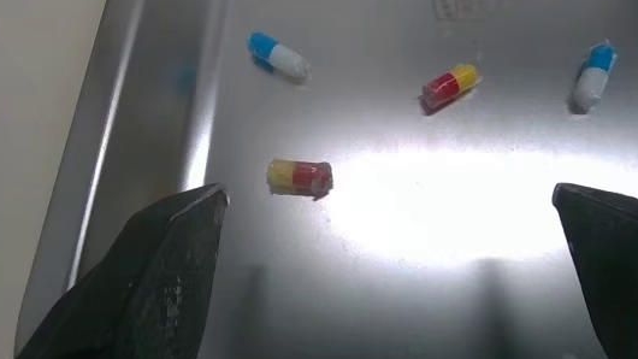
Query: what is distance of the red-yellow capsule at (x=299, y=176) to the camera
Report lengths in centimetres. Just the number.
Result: 14.0
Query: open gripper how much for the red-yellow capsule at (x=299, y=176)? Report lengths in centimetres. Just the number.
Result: 1.0
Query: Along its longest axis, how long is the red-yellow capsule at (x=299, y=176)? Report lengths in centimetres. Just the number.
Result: 2.0
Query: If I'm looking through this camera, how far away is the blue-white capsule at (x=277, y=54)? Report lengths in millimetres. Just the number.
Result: 155
